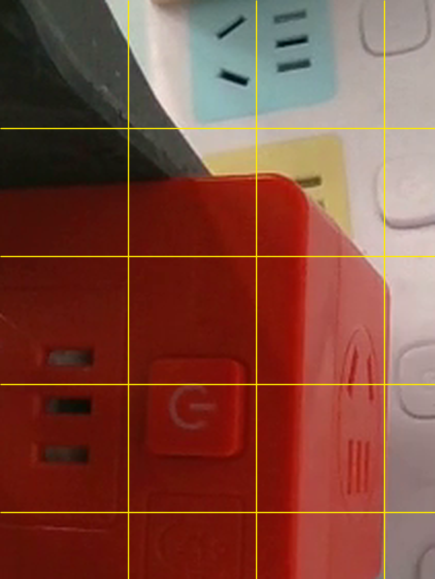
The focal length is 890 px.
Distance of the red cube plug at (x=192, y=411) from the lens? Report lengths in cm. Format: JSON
{"result_cm": 10.7}
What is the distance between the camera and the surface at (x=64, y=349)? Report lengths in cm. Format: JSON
{"result_cm": 11.4}
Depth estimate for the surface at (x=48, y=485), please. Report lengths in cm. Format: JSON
{"result_cm": 11.1}
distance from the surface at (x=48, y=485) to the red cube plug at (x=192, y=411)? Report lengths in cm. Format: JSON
{"result_cm": 2.1}
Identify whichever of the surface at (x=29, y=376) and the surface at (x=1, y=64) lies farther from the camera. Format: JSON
{"result": "surface at (x=29, y=376)"}
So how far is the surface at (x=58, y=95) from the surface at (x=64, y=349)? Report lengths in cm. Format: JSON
{"result_cm": 3.6}
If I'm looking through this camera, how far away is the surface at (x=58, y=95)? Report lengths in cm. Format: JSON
{"result_cm": 9.0}
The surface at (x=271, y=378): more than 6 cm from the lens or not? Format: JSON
{"result": true}
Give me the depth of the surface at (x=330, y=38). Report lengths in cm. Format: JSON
{"result_cm": 21.1}
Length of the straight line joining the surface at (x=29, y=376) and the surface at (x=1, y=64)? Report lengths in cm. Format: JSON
{"result_cm": 4.4}
